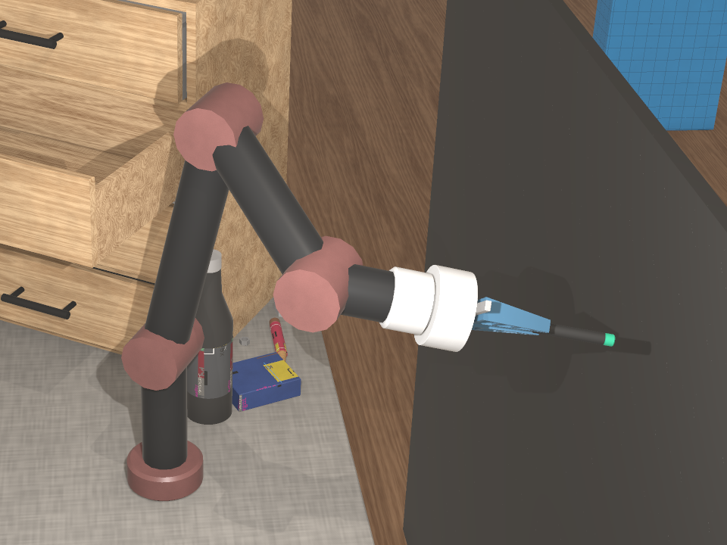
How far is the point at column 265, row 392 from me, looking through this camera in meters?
approx. 1.95 m
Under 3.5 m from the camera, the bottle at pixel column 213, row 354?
yes
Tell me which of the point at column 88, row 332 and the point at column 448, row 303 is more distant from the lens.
the point at column 88, row 332
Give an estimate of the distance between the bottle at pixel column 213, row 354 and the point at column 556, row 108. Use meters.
approx. 0.55 m
